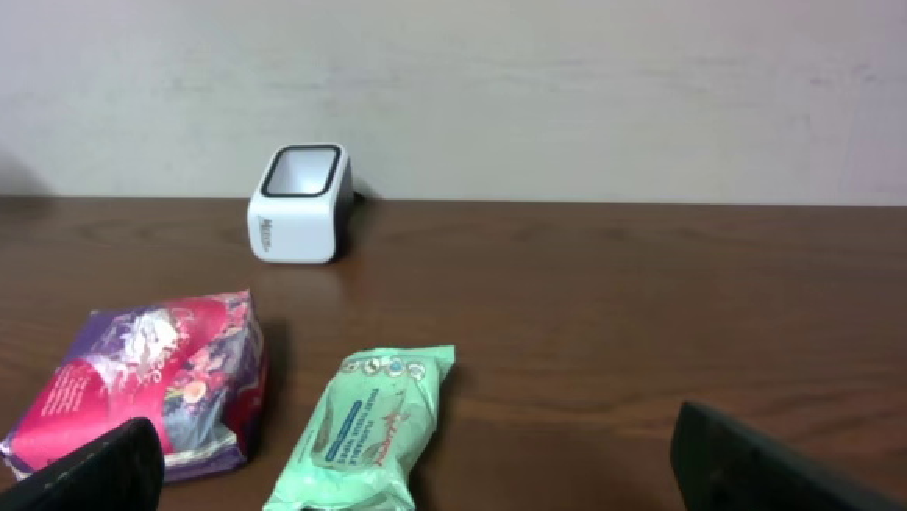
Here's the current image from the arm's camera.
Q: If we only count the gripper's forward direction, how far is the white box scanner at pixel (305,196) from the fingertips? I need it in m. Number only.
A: 0.392
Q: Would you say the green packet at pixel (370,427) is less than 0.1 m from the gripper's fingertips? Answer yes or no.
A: No.
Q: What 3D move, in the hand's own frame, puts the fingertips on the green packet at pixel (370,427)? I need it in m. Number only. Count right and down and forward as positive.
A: [-0.020, 0.124, 0.147]
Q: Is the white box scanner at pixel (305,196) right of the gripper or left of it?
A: left
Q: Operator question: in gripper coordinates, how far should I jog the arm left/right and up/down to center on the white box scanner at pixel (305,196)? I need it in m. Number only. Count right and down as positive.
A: [-0.098, 0.063]
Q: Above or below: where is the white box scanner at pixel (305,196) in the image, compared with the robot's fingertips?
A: Above.
